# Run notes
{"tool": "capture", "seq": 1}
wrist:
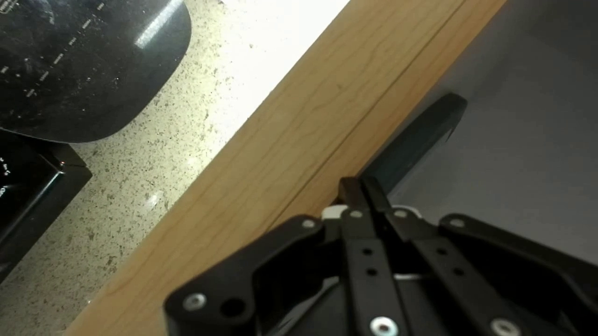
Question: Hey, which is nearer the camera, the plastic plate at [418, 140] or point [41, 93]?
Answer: the plastic plate at [418, 140]

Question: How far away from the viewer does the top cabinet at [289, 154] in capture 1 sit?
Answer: 18.1 centimetres

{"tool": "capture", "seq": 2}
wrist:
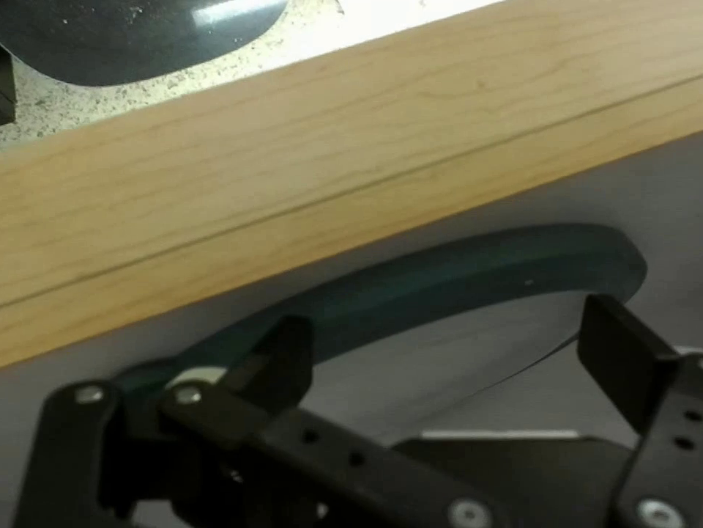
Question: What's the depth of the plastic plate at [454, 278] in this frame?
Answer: 16.1 centimetres

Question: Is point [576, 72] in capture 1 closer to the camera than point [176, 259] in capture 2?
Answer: no

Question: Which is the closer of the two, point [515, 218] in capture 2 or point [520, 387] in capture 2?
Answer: point [515, 218] in capture 2

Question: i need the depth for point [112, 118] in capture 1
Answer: 47.7 centimetres

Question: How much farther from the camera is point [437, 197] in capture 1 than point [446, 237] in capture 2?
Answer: 26.4 centimetres

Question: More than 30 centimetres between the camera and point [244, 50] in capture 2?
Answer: yes

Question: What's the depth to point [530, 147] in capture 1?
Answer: 40.7 centimetres

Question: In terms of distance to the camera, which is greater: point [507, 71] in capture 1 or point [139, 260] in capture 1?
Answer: point [507, 71] in capture 1

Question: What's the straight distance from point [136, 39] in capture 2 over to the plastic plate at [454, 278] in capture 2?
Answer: 40.8 centimetres

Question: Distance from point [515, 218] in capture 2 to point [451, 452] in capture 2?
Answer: 8.9 centimetres

